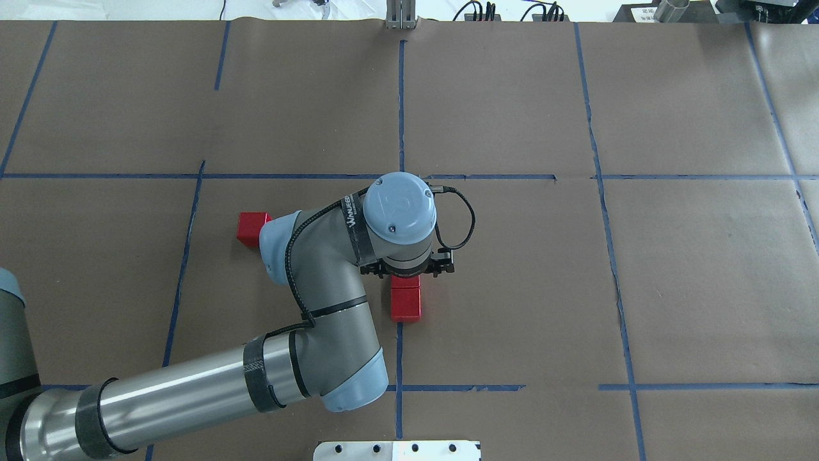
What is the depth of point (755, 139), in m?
0.935
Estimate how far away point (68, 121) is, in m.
0.936
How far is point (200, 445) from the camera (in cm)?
72.0
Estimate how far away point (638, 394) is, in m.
0.759
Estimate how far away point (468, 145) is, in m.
0.929
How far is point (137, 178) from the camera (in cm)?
89.3
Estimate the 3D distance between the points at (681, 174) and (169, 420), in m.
0.954
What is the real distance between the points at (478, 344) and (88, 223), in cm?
76.9
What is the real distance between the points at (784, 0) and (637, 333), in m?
1.061
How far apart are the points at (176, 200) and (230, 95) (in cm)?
25.8
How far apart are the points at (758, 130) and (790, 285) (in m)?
0.335
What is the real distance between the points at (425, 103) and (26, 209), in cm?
81.1
